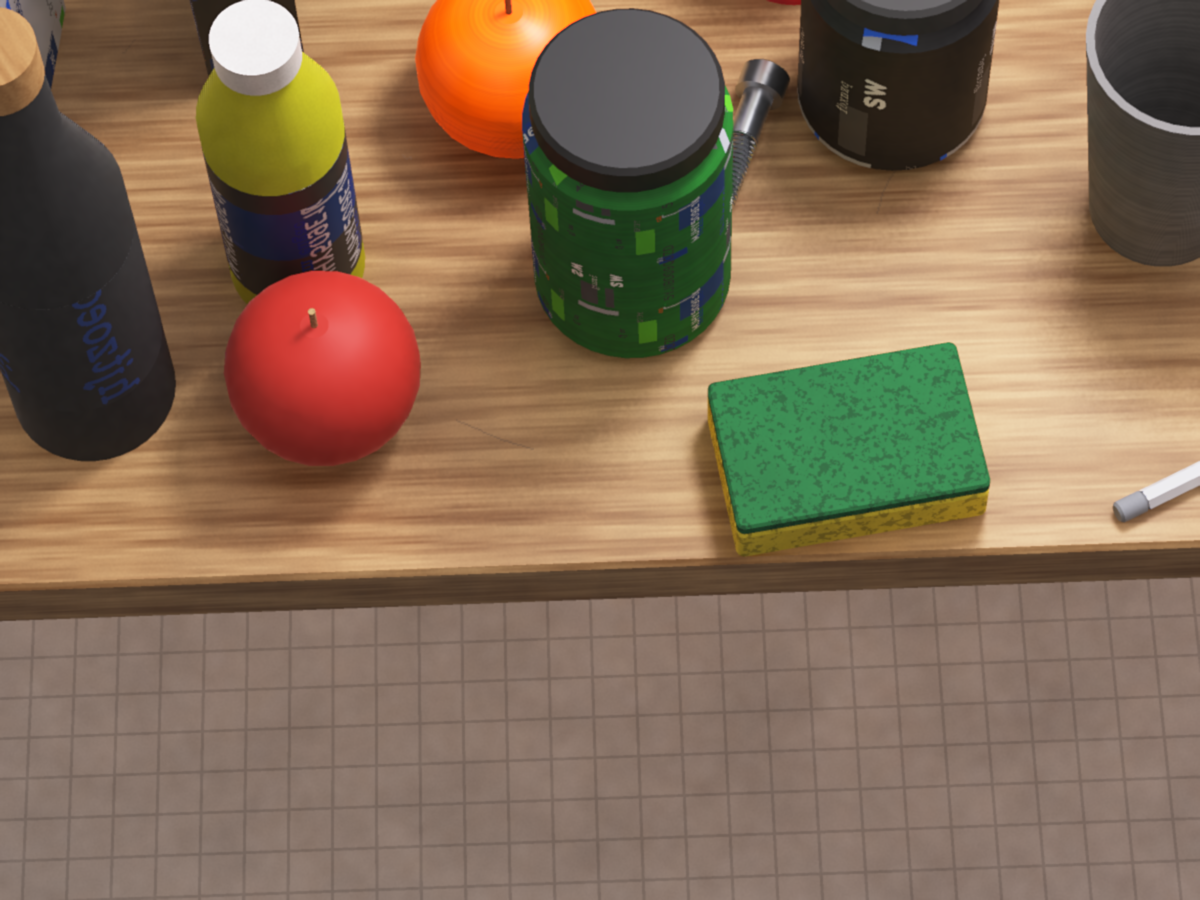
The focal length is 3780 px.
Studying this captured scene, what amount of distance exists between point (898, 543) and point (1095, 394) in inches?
3.72

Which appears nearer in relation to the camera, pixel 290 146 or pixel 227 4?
pixel 290 146

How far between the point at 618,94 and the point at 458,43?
115mm

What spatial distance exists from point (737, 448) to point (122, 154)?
27.1 centimetres

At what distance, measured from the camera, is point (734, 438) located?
1341 mm

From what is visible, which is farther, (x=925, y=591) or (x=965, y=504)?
(x=925, y=591)

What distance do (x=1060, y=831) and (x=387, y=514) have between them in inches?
28.00

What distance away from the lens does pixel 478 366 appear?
1.386 meters

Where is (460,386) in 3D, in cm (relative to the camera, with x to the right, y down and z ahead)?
(-5.1, -2.3, 138.2)

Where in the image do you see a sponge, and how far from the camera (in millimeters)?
[847,449], 1338 millimeters

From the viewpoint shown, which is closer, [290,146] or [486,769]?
[290,146]

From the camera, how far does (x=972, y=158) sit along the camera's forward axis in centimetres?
142.0

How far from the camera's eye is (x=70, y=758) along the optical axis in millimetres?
2003

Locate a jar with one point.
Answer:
(629, 182)

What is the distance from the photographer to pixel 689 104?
4.192ft

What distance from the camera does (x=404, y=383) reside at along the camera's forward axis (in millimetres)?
1333

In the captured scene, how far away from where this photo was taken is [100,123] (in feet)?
4.712

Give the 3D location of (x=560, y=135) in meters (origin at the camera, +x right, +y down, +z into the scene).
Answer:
(-0.013, -0.106, 1.274)

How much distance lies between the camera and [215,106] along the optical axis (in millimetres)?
1292
